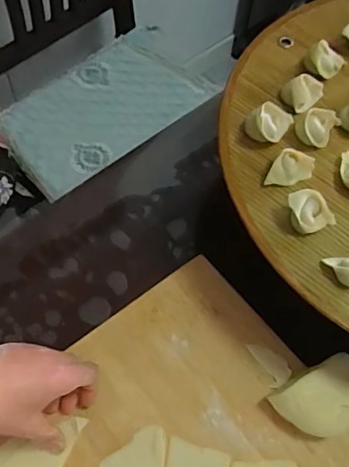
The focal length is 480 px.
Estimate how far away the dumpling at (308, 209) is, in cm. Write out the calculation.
Edge pixels: (299, 190), (315, 233)
True size ~ 4.0 cm
Apparent size = sqrt((315 - 299)**2 + (233 - 190)**2) = 46 px
Distance from the camera = focal length * true size / apparent size = 480 * 4.0 / 46 = 41.7 cm
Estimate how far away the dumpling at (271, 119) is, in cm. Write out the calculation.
Edge pixels: (278, 106), (253, 140)
True size ~ 4.1 cm
Apparent size = sqrt((278 - 253)**2 + (140 - 106)**2) = 42 px
Distance from the camera = focal length * true size / apparent size = 480 * 4.1 / 42 = 46.9 cm
